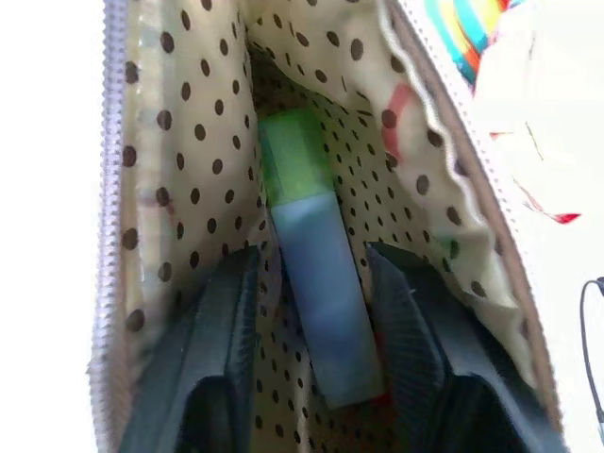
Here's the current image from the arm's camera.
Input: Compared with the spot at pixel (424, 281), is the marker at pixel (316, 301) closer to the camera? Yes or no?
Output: No
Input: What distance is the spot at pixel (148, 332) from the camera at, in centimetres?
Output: 6.5cm.
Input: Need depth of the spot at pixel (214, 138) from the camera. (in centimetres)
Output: The camera is 8.1cm from the spot at pixel (214, 138).
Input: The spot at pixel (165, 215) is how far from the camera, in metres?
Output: About 0.069m from the camera.
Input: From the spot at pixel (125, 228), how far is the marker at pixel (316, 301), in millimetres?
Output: They're about 73mm apart.
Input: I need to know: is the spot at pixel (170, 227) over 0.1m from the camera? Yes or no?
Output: No
